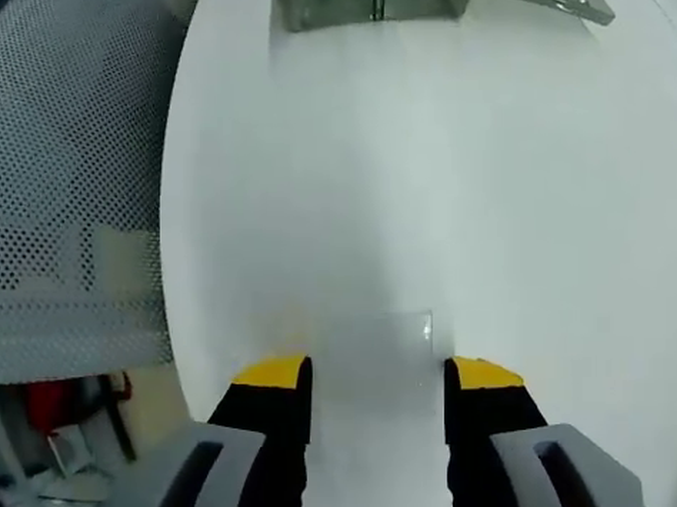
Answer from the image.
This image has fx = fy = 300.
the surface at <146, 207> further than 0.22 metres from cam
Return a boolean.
False
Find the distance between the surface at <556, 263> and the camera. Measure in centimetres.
Approx. 11.6 centimetres.
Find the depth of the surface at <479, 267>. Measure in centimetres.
Approx. 12.1 centimetres.
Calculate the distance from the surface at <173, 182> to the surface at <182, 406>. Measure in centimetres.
Approx. 12.3 centimetres.
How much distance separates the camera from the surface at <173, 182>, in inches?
Approx. 5.7 inches.
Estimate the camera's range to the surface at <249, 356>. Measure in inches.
Approx. 5.1 inches.
